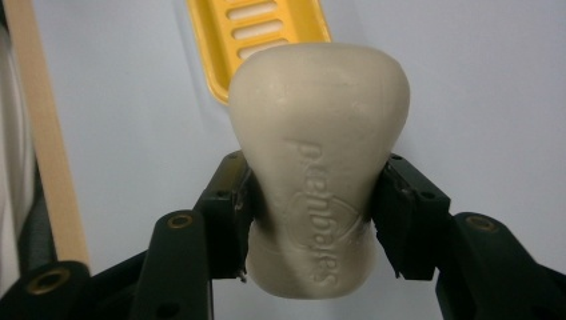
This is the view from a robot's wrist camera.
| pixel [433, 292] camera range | 22.5cm |
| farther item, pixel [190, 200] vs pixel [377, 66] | Pixel [190, 200] |
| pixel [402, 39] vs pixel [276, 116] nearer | Pixel [276, 116] |
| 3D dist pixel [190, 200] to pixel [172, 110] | 7.3cm |
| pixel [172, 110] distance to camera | 22.9cm |
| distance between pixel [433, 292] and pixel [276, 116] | 22.7cm |
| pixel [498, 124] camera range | 24.4cm |
